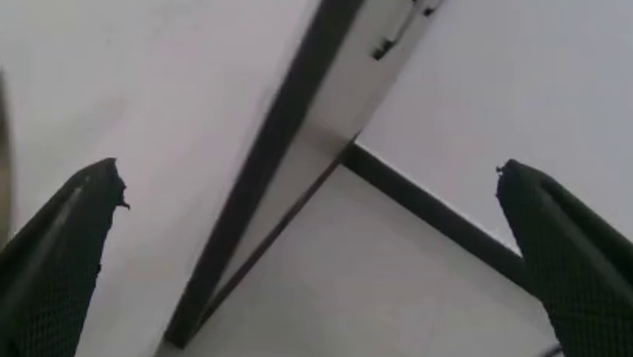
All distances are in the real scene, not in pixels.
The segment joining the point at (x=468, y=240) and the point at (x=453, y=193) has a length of 10.6 cm.
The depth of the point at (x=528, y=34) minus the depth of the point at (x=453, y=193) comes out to -16.4 cm.
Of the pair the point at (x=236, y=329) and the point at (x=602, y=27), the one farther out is the point at (x=602, y=27).
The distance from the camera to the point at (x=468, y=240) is 108.4 cm.
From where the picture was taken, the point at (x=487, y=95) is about 96.8 cm away.
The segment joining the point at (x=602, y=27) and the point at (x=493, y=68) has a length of 17.5 cm.
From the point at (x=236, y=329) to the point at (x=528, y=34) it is 69.4 cm.
